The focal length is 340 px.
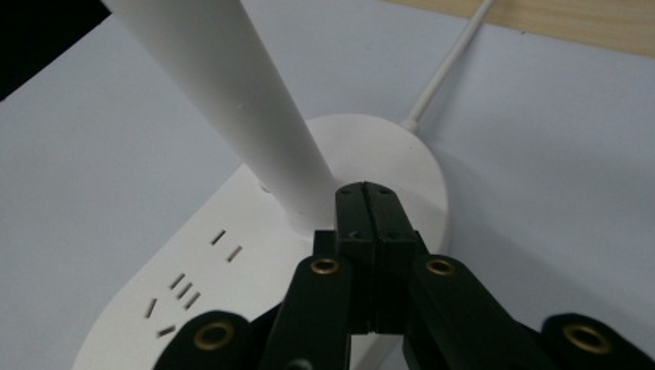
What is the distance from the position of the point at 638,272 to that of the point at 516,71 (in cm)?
10.7

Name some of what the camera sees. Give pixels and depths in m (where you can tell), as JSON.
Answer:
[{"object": "stem", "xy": [230, 97], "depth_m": 0.077}, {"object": "cable", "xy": [446, 65]}]

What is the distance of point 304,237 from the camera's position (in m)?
0.13

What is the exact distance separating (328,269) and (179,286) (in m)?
0.10

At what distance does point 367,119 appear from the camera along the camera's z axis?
155 millimetres

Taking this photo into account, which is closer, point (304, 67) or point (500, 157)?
point (500, 157)

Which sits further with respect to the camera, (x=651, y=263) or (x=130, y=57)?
(x=130, y=57)

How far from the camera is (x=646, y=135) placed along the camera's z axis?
0.14m

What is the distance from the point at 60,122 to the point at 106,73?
60 mm

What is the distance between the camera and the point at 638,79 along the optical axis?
15.5 centimetres

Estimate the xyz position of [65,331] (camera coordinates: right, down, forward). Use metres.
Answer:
(-0.142, 0.080, 0.184)

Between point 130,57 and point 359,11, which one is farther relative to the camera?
point 130,57

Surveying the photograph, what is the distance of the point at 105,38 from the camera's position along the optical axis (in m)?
0.36

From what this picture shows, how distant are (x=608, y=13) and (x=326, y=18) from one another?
16.9 cm

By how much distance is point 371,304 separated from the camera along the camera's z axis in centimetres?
7.5

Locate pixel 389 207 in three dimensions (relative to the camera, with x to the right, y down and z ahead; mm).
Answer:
(16, 6, 85)

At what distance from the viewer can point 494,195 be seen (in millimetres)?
150

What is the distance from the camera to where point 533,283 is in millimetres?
129
